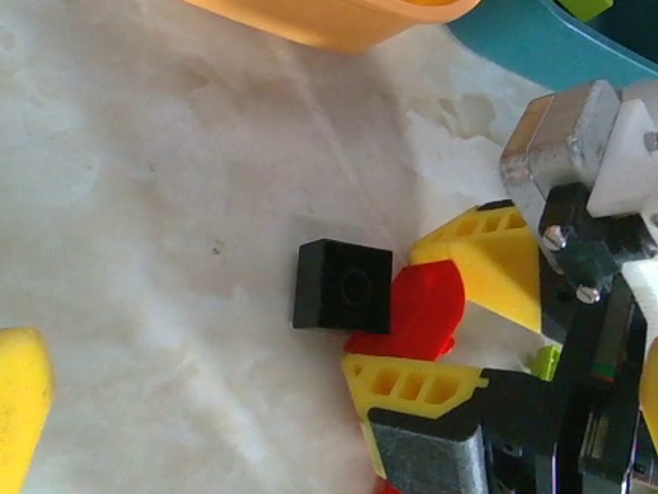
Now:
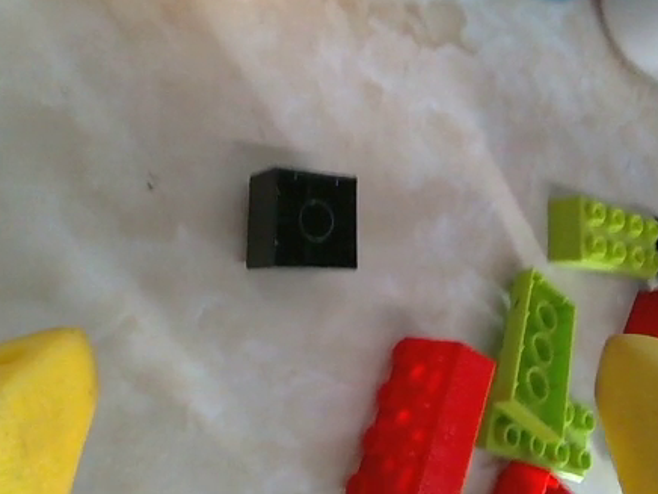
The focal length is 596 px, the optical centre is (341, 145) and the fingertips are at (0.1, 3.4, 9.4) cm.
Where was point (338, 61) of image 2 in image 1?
[379, 148]
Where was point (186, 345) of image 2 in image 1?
[237, 392]
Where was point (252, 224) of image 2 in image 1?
[300, 288]
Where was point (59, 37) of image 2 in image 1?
[151, 122]
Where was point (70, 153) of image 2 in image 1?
[153, 219]
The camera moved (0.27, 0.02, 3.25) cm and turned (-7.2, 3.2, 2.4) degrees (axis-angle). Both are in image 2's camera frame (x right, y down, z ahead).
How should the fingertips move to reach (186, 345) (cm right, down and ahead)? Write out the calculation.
Same point in image 1: (237, 392)
Lens distortion: small
With the camera's turn undone = (237, 392) rotated by (7.2, -3.2, -2.4) degrees = (216, 315)
Parallax in x = 216 - 186 = 30 px
Pixels from centre = 216 - 341 = -125 px
Depth = (focal length × move right - pixels from centre × move ahead) / parallax = (596 × 0.27 - (-125) × 3.25) / 30 = (160.92 - (-406.25)) / 30 = 567.17 / 30 = 18.9 cm
Right of the camera = (x - centre x) × depth / focal length = (186 - 341) × 18.9 / 596 = -4.9 cm
Down from the camera = (y - centre y) × depth / focal length = (345 - 145) × 18.9 / 596 = 6.3 cm
Offset = (right, down, depth) - fingertips = (-4.9, 6.3, 18.9) - (0.1, 3.4, 9.4) = (-5.0, 2.9, 9.5) cm
Between the fingers? no
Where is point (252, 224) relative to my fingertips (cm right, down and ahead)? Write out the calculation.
Same point in image 1: (300, 288)
Lens distortion: small
With the camera's turn undone = (300, 288) rotated by (7.2, -3.2, -2.4) degrees = (272, 213)
Parallax in x = 272 - 252 = 20 px
Pixels from centre = 272 - 341 = -69 px
Depth = (focal length × move right - pixels from centre × move ahead) / parallax = (596 × 0.27 - (-69) × 3.25) / 20 = (160.92 - (-224.25)) / 20 = 385.17 / 20 = 19.3 cm
Right of the camera = (x - centre x) × depth / focal length = (252 - 341) × 19.3 / 596 = -2.9 cm
Down from the camera = (y - centre y) × depth / focal length = (224 - 145) × 19.3 / 596 = 2.6 cm
Offset = (right, down, depth) - fingertips = (-2.9, 2.6, 19.3) - (0.1, 3.4, 9.4) = (-3.0, -0.8, 9.9) cm
Between the fingers? no
